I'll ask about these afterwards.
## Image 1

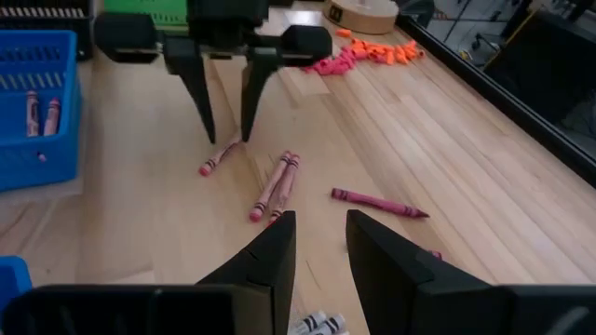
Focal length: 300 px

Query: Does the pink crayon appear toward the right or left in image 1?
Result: Right.
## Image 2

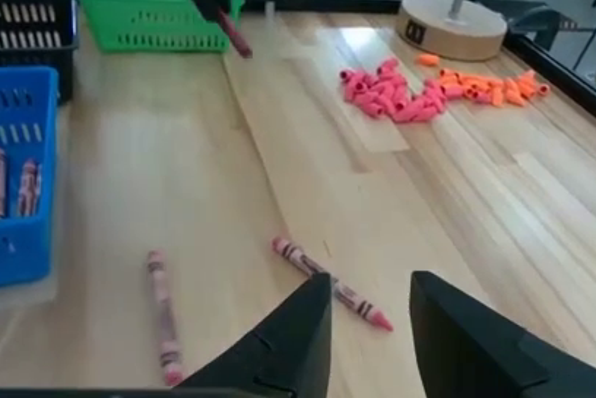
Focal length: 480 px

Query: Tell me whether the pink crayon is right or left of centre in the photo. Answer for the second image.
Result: Left.
